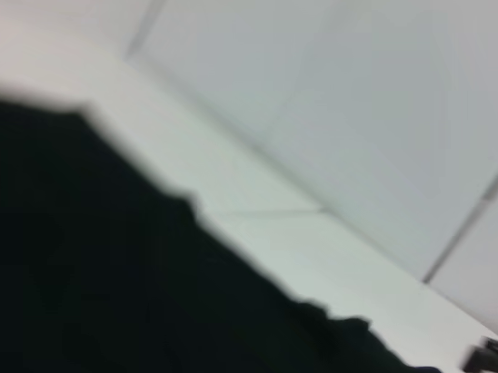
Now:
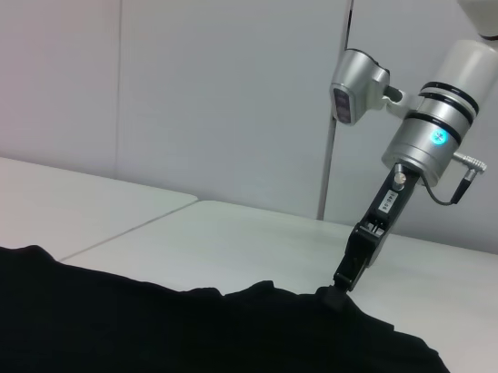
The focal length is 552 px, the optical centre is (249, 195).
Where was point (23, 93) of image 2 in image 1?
[193, 61]
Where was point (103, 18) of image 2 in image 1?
[293, 23]
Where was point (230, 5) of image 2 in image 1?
[417, 55]
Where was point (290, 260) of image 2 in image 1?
[387, 313]
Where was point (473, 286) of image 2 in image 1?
out of view
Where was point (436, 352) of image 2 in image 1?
out of view
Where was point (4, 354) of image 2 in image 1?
[144, 299]
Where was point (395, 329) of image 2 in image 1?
out of view
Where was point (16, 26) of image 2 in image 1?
[213, 1]
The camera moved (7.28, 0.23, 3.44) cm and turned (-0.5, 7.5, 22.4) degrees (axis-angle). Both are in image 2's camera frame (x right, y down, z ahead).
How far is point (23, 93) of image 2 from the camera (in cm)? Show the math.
In image 1: (193, 61)
Lens distortion: small
Without the rotation = (193, 61) rotated by (0.5, -7.5, -22.4) degrees = (70, 99)
Disparity in x = 70 - 23 = 47 px
Pixels from centre = 70 - 249 = -179 px
Depth = (focal length * move right - pixels from centre * move ahead) / disparity = (552 * 7.28 - (-179) * 3.44) / 47 = (4018.56 - (-615.76)) / 47 = 4634.32 / 47 = 98.6 cm
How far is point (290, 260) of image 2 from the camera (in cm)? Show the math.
In image 1: (387, 313)
Lens distortion: small
Without the rotation = (387, 313) rotated by (0.5, -7.5, -22.4) degrees = (346, 259)
Disparity in x = 346 - 290 = 56 px
Pixels from centre = 346 - 249 = 97 px
Depth = (focal length * move right - pixels from centre * move ahead) / disparity = (552 * 7.28 - 97 * 3.44) / 56 = (4018.56 - 333.68) / 56 = 3684.88 / 56 = 65.8 cm
